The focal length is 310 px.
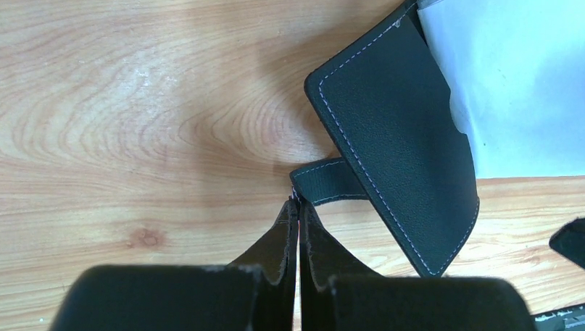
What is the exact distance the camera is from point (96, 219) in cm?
14.1

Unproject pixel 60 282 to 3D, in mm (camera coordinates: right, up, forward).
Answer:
(-109, -55, 147)

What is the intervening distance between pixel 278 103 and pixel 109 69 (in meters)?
0.068

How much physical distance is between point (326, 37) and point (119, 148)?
10.0cm

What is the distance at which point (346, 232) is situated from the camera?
0.573 feet

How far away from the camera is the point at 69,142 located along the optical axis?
12.8cm

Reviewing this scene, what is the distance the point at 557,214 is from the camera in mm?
210

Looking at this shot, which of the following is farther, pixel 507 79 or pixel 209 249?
pixel 209 249

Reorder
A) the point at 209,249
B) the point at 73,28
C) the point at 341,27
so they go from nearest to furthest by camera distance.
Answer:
the point at 73,28, the point at 341,27, the point at 209,249

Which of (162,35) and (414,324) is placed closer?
(414,324)

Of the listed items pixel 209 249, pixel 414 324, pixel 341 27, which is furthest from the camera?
pixel 209 249

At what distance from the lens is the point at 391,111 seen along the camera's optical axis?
125mm

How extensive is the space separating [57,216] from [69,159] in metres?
0.027

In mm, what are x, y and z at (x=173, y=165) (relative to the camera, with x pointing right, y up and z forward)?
(-53, 0, 141)

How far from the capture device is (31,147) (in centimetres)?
12.6

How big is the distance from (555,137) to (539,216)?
0.310 ft

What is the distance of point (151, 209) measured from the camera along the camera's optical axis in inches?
5.71

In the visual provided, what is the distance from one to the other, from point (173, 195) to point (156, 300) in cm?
12.1

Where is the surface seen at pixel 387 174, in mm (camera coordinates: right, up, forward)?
(38, -3, 123)

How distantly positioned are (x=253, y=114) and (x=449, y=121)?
0.091 m

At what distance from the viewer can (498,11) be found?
12.2 centimetres

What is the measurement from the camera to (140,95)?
12.8cm

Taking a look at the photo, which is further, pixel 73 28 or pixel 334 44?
pixel 334 44
